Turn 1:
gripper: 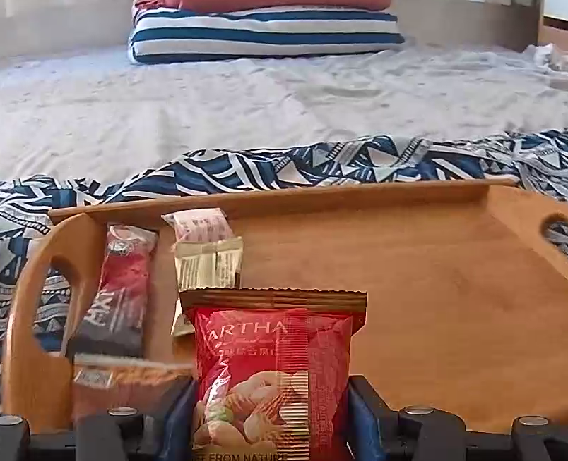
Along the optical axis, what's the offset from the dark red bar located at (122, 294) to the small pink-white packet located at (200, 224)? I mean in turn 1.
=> Roughly 6.2 centimetres.
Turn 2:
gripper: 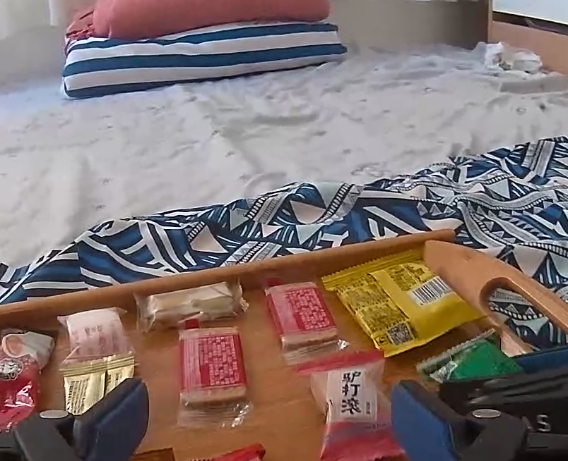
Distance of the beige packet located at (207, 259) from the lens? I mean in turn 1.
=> Roughly 30.4 centimetres.
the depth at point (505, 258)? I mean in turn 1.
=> Roughly 34.4 centimetres.
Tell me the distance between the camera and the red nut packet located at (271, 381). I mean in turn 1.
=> Roughly 13.3 centimetres.
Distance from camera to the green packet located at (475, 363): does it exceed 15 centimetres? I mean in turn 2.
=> Yes.
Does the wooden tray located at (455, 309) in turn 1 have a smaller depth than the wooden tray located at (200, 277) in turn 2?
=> Yes.
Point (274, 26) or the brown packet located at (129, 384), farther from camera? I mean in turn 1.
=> Point (274, 26).
